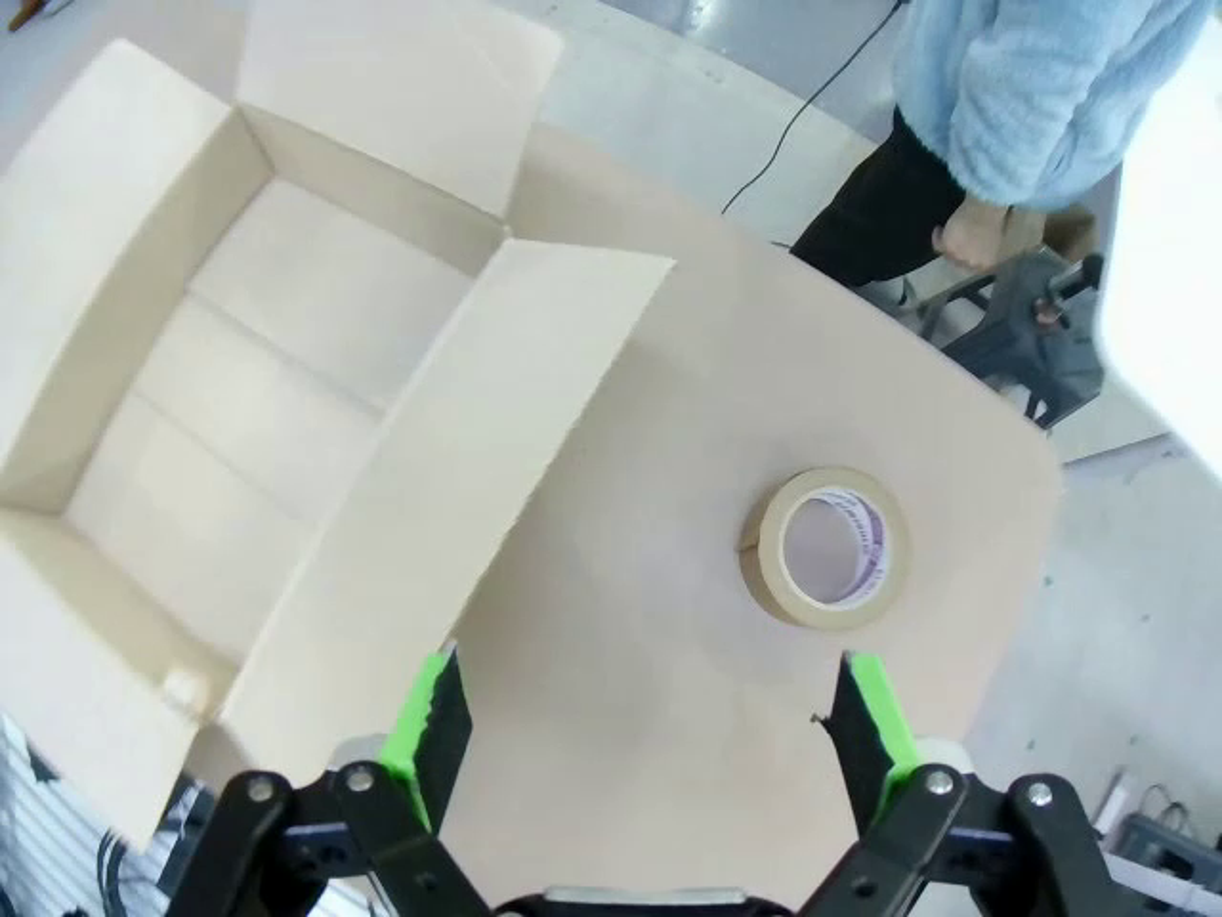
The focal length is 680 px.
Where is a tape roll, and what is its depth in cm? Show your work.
Position in the image: (871, 514)
Edges: (824, 469), (824, 627)
Size in the image = 627 - 469 = 158 px
Physical size ~ 10.6 cm
Depth = focal length * physical size / size in the image = 680 * 10.6 / 158 = 45.6 cm
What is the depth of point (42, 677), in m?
0.33
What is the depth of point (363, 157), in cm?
39.6
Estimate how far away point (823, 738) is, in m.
0.47
